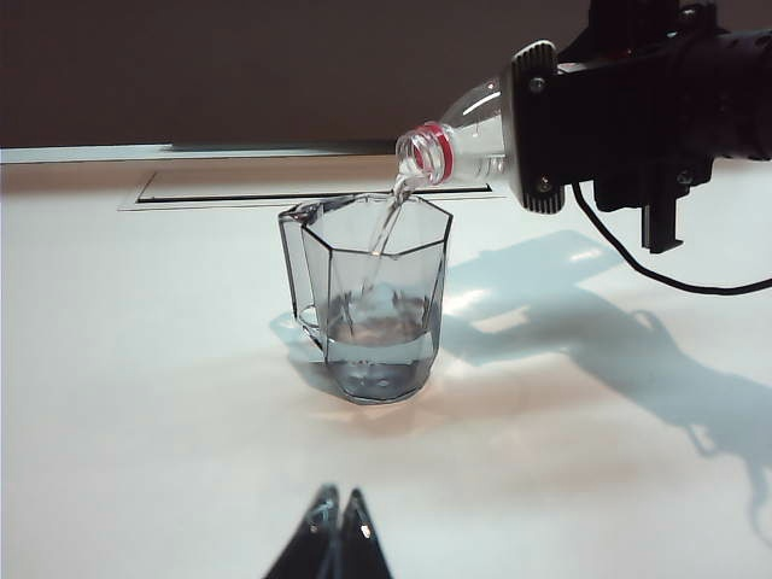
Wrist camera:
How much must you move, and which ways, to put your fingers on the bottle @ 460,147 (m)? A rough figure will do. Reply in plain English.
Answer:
Estimate: 0.04 metres to the right, 0.00 metres up and 0.24 metres forward.
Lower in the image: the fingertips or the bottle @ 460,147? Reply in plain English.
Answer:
The fingertips are lower in the image.
